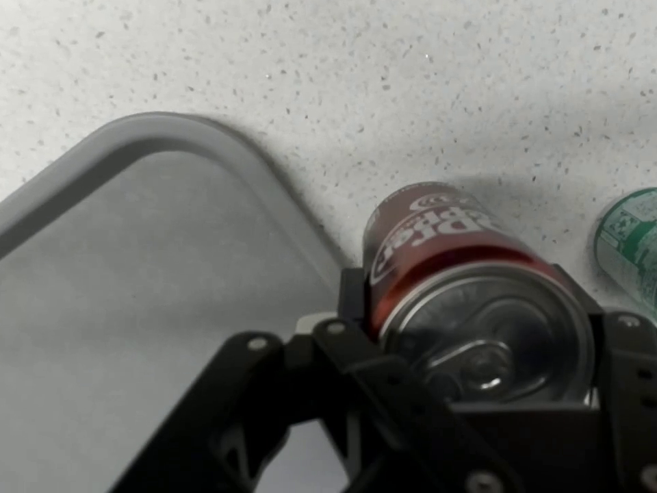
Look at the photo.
Question: From where the camera stands, is the spot at pixel (273, 54) or the spot at pixel (575, 383) closer?
Answer: the spot at pixel (575, 383)

Question: How much distance separates the camera from the spot at pixel (85, 176)? A rough figure will do.
Answer: 246 mm

Question: what is distance of the spot at pixel (623, 389) to the camera
A rough figure will do.
Answer: 86 mm

Question: For this image, is the spot at pixel (302, 201) less than 150 mm away from the camera? True or false?
Answer: false

Question: For the log: distance between the spot at pixel (85, 176) and the spot at pixel (16, 376)? A rough figure will do.
Answer: 142 mm

